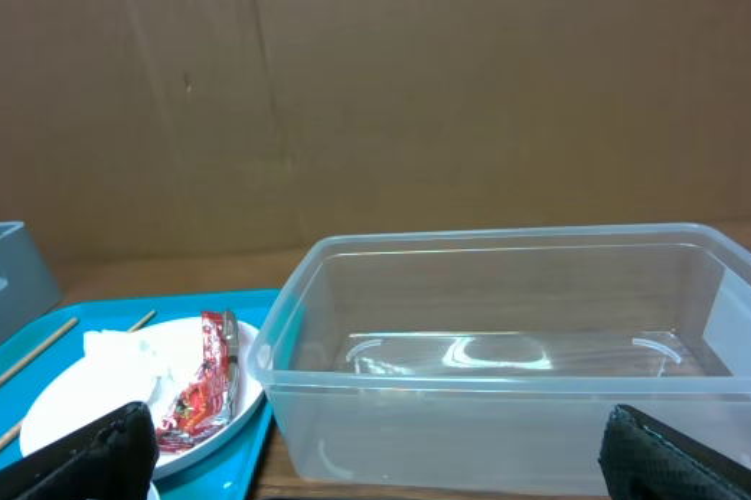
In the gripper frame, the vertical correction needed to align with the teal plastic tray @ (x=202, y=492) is 19 cm down.
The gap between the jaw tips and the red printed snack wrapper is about 30 cm.
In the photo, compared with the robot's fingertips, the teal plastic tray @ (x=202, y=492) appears lower.
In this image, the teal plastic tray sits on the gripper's left.
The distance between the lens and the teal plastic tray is 30 cm.
